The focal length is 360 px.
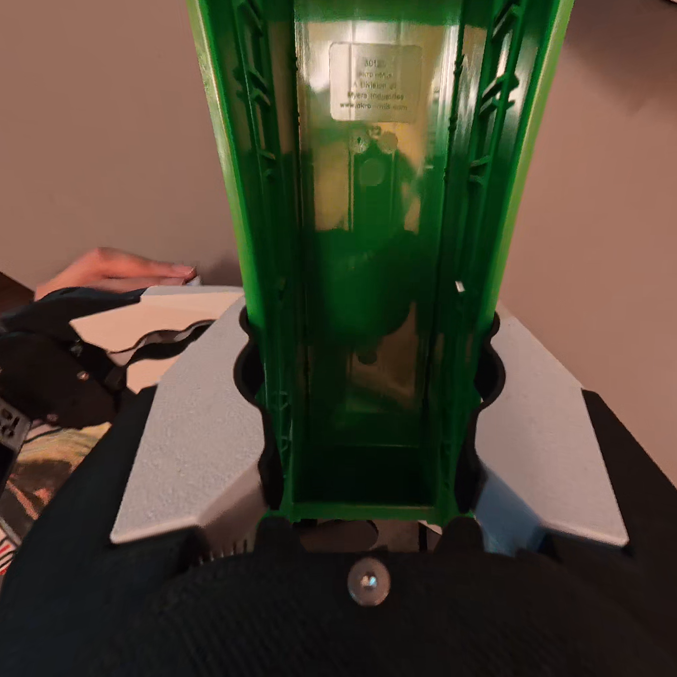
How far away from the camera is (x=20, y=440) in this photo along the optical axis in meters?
0.225

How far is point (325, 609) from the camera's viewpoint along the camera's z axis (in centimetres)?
4.9

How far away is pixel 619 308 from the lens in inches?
13.67

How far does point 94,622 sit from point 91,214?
46.1 centimetres

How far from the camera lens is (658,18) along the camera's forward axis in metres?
0.246

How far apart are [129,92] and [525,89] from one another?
0.386 metres

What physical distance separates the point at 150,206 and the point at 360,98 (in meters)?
0.310

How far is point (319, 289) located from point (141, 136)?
0.980 ft

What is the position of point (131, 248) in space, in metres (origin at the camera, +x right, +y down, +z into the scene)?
(-0.226, -0.102, 0.424)

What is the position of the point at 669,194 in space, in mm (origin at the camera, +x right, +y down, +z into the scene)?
(296, -130, 294)

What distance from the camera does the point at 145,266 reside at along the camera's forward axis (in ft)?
0.777

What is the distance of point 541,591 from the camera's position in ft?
0.156

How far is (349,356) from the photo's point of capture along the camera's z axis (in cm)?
21.0

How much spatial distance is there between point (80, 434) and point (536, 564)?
0.544 metres

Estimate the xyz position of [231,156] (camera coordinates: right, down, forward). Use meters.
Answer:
(-0.030, -0.052, 0.105)

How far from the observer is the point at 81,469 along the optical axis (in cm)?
7.4

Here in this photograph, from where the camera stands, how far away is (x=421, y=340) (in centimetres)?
20.2

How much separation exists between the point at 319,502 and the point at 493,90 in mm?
196
